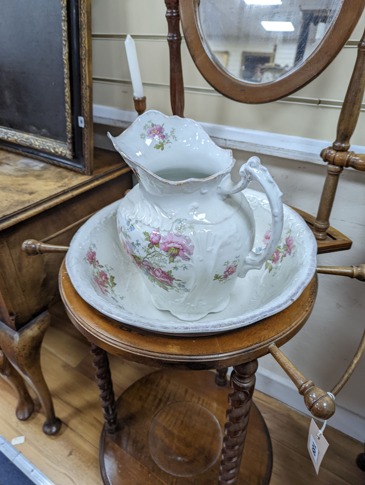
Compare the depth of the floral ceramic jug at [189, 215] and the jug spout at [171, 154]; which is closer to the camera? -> The floral ceramic jug.
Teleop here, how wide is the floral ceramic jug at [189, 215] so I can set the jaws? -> Approximately 239 millimeters.
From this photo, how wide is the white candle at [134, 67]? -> Approximately 19 millimeters.
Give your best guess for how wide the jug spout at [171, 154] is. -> Approximately 132 millimeters.
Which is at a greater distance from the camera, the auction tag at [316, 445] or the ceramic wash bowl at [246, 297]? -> The ceramic wash bowl.
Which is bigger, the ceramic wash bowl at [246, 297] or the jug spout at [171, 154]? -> The ceramic wash bowl.
